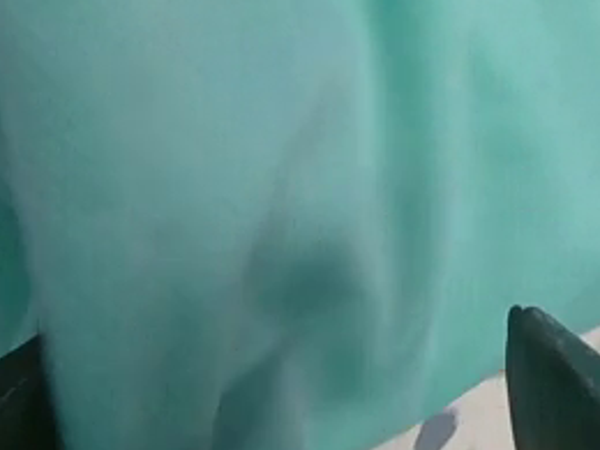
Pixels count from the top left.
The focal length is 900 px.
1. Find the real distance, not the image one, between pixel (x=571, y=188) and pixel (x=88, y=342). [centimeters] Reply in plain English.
Pixel (x=571, y=188) and pixel (x=88, y=342) sit about 12.4 cm from each other.
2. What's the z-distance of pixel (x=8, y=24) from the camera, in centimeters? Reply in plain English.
The distance between the lens and pixel (x=8, y=24) is 11.2 cm.
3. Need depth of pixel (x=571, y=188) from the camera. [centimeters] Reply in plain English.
The camera is separated from pixel (x=571, y=188) by 20.6 cm.
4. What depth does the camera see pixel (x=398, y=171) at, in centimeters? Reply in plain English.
From where the picture was taken, pixel (x=398, y=171) is about 17.3 cm away.
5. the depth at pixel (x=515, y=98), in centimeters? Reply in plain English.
Pixel (x=515, y=98) is at a depth of 19.2 cm.
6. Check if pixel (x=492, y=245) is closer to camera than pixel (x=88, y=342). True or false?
False.
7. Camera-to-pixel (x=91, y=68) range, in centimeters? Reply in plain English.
Pixel (x=91, y=68) is at a depth of 11.6 cm.
